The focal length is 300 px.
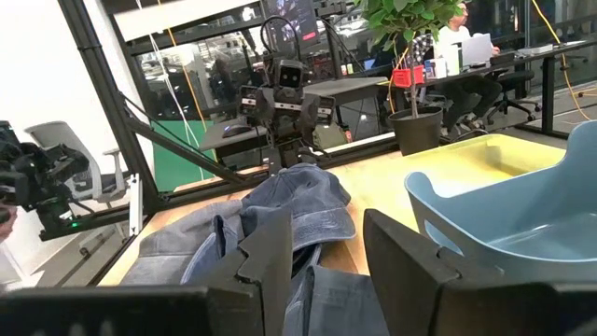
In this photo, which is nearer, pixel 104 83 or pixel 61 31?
pixel 104 83

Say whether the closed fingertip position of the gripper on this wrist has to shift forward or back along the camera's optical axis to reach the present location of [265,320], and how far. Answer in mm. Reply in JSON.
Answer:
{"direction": "back", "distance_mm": 45}

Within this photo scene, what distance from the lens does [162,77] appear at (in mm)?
3353

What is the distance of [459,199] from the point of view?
1.147 ft

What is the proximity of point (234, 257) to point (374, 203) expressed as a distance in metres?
0.494

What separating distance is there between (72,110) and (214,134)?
2184 mm

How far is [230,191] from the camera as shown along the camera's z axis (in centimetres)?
77.3

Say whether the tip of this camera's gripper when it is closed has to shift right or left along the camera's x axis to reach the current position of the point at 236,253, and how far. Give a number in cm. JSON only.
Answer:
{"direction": "left", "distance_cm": 2.7}

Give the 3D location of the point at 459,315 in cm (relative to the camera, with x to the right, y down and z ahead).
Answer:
(2.7, 2.6, 5.3)

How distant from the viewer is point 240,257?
0.070m

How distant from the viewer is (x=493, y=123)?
342.1 centimetres

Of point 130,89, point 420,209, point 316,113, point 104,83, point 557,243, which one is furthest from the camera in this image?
point 130,89

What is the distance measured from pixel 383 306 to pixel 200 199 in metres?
0.744

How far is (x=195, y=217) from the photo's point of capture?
1.540 ft

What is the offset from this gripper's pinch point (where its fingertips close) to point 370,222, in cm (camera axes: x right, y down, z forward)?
(1.0, -0.1, -1.4)

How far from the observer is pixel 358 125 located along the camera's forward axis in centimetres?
357.5

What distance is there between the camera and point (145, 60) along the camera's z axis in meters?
3.286

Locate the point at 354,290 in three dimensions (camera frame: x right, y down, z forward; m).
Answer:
(0.048, 0.120, 0.295)

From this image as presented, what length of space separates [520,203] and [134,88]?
379.3 centimetres

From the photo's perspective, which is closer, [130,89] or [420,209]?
[420,209]

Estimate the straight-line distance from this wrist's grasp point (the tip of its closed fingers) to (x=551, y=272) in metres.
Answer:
0.150

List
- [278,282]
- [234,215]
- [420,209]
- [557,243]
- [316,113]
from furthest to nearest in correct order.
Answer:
[316,113]
[234,215]
[557,243]
[420,209]
[278,282]

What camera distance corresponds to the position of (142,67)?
10.841ft

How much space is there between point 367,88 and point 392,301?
4.020ft

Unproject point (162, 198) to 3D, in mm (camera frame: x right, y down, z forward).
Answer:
(-368, 78, 779)

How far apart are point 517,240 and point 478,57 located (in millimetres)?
2655
